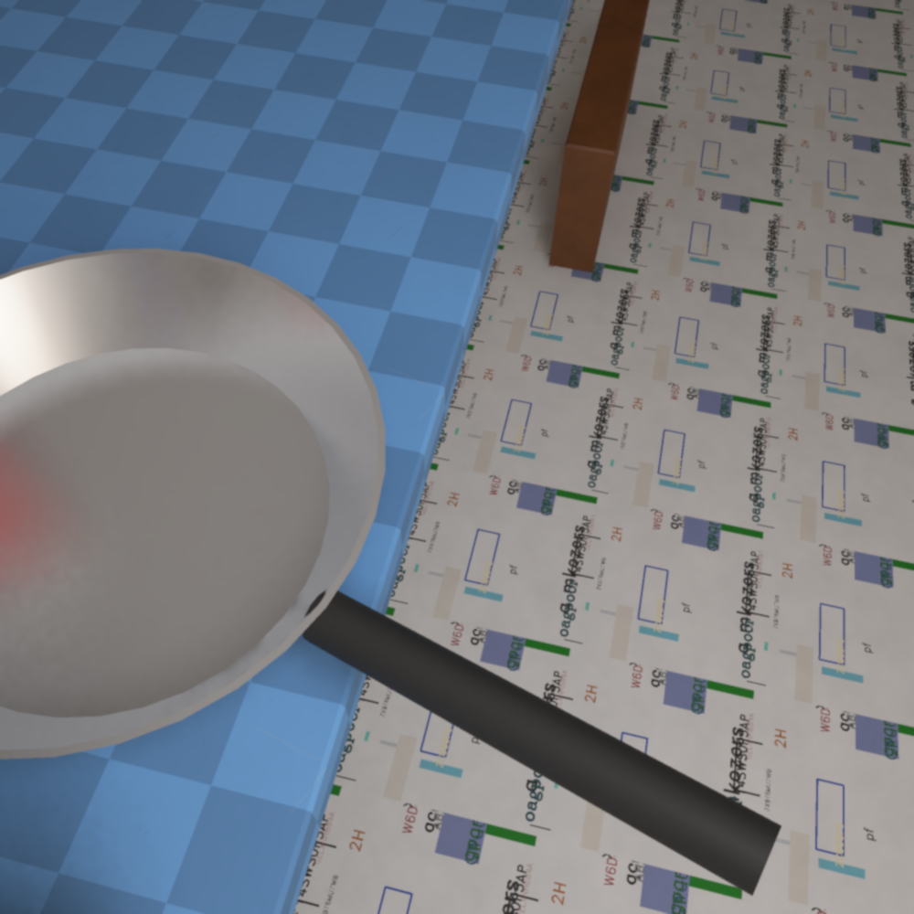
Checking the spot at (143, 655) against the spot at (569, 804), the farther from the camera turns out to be the spot at (569, 804).
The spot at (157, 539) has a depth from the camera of 39.3 centimeters.
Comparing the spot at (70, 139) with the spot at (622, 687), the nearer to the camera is the spot at (70, 139).
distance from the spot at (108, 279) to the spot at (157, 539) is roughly 13.4 centimeters
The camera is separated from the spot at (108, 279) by 43.5 centimeters.
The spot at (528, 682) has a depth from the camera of 123.7 centimeters.
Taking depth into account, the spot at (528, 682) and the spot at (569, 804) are 16.6 centimeters apart.
